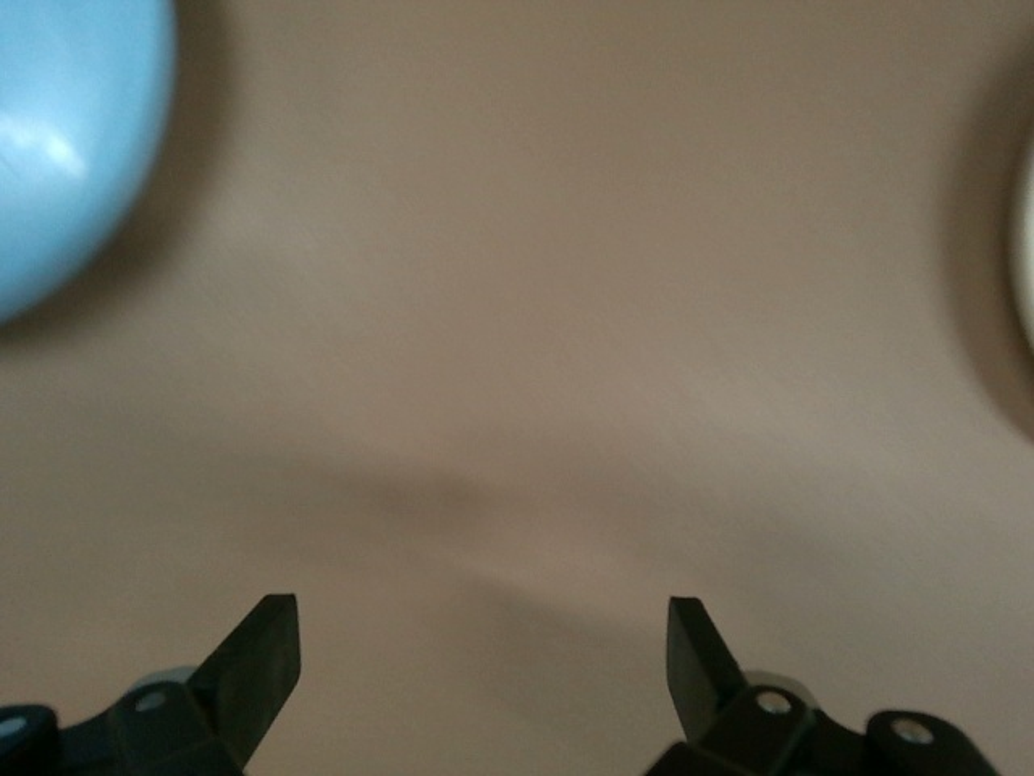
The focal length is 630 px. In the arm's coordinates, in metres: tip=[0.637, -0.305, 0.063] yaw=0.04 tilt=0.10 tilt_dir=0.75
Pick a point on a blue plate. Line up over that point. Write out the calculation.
Blue plate: pixel (88, 65)
Where the gripper would land: (480, 560)
Offset right in the image ~ -0.124 m
Offset up in the image ~ 0.172 m
Image right, in the arm's axes = (cos(yaw), sin(yaw)) = (cos(0.04), sin(0.04)) = (0.999, 0.040)
Image up, in the arm's axes = (-sin(yaw), cos(yaw)) = (-0.040, 0.999)
Move = offset right * image right + offset up * image up = -0.124 * (0.999, 0.040) + 0.172 * (-0.040, 0.999) = (-0.131, 0.167) m
Goal = tip + move = (0.637, -0.305) + (-0.131, 0.167) = (0.506, -0.138) m
Distance to move = sqrt((-0.131)**2 + 0.167**2) = 0.212 m
Lined up before moving (within 0.02 m)? 0.212 >= 0.02, so no
